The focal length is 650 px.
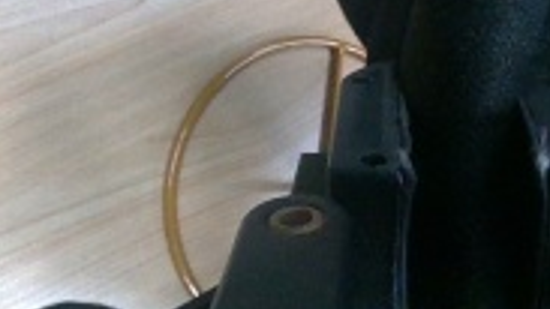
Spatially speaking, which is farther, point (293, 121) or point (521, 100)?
point (293, 121)

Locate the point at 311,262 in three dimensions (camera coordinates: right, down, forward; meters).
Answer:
(0.004, 0.011, 0.068)

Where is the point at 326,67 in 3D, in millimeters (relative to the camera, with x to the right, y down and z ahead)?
(27, -46, 340)

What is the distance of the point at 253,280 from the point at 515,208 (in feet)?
0.14

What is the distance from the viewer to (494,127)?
0.09m

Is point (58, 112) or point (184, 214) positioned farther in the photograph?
point (184, 214)

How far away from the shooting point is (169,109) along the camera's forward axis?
0.30m

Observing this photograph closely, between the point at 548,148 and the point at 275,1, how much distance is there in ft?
0.86

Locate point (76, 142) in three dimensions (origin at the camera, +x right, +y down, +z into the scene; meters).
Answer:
(-0.079, -0.006, 0.284)

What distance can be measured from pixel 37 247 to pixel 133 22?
0.10m

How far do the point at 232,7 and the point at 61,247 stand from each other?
0.13 meters

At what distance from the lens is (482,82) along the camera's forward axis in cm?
8.7

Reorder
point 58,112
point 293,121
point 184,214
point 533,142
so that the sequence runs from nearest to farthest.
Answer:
point 533,142
point 58,112
point 184,214
point 293,121

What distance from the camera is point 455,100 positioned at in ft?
0.29

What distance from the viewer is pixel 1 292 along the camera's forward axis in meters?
0.27

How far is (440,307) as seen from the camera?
0.291 feet

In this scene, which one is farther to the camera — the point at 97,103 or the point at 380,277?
the point at 97,103

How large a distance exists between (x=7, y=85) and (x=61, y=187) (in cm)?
4.5

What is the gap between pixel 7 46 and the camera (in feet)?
0.89

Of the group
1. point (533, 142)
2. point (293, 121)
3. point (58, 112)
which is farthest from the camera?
point (293, 121)

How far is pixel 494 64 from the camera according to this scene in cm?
8.7

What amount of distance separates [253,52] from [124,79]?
0.06 m

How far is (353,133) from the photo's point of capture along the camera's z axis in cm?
8.6
